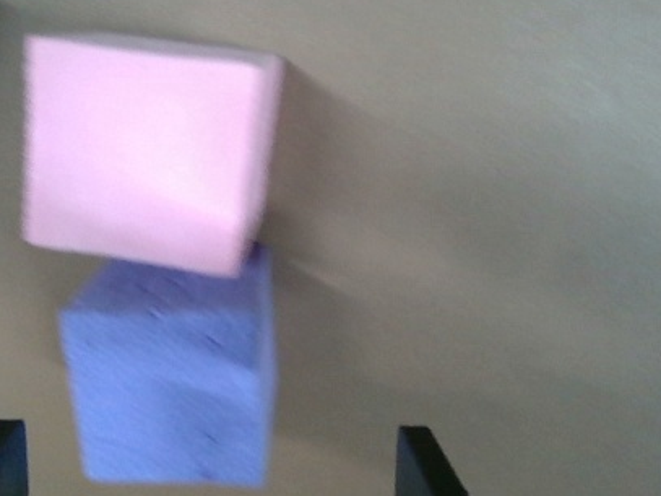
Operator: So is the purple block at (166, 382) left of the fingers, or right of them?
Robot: left
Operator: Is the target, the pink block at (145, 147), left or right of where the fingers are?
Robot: left
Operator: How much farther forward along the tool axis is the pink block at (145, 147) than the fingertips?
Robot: 1.3 centimetres
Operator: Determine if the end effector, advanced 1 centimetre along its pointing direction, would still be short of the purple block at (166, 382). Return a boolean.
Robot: true
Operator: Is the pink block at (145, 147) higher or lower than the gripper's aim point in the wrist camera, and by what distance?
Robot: up 8.1 centimetres
